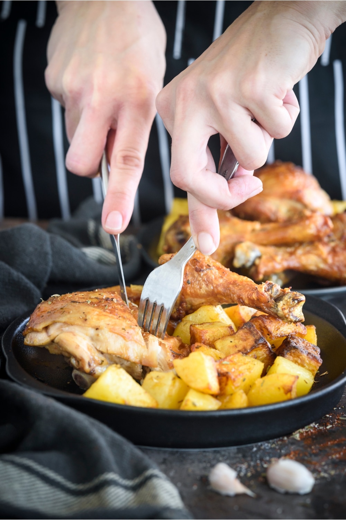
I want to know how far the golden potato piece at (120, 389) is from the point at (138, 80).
About 23.5 cm.

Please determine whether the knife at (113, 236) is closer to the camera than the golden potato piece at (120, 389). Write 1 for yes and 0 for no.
0

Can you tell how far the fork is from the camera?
Approximately 47.5 cm.

